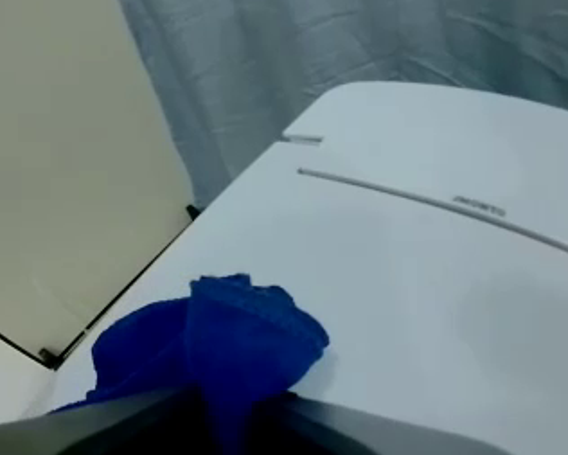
I'd like the distance from the camera to point (184, 47). 59.5 centimeters.
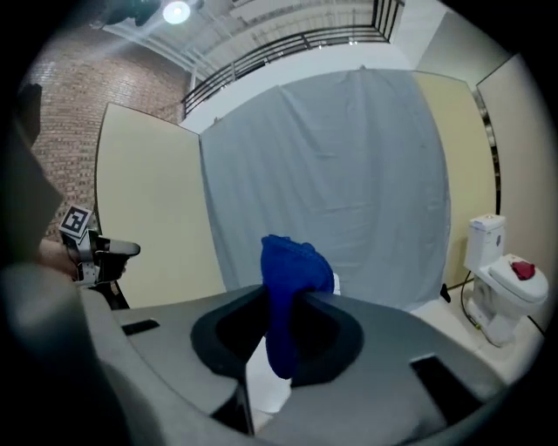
I'd like the distance from the camera to point (164, 172). 75.3 centimeters.
